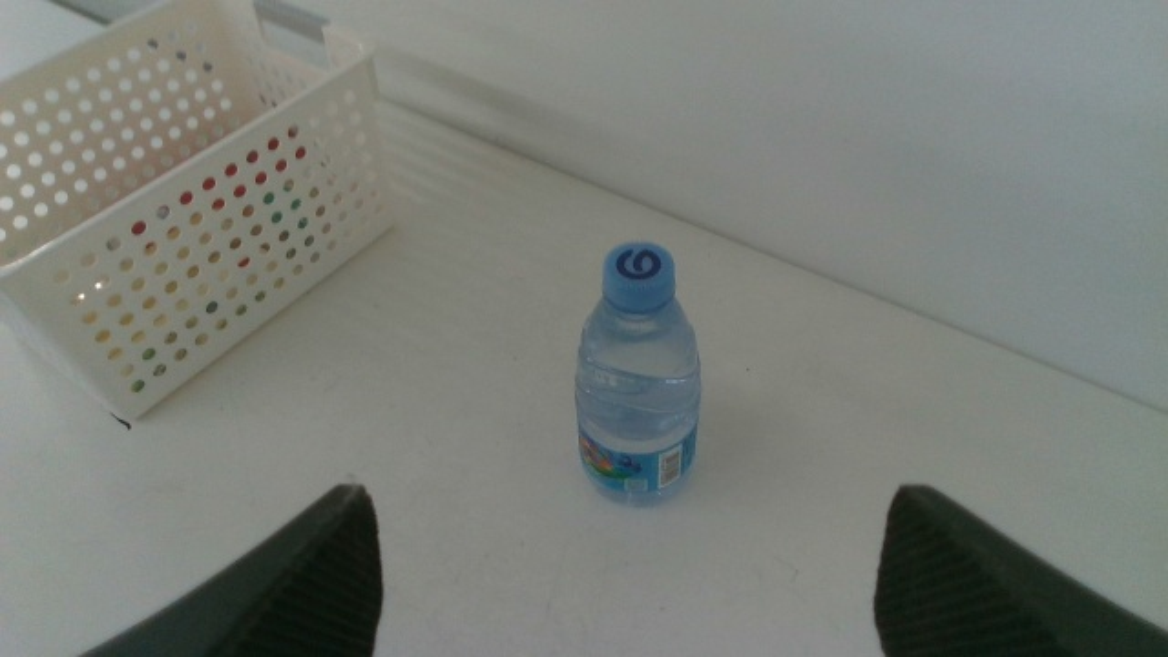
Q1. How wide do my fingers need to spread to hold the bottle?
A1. 0.057 m

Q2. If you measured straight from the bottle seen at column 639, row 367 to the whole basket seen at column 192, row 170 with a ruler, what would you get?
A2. 0.273 m

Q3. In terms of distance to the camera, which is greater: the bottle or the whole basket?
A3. the whole basket

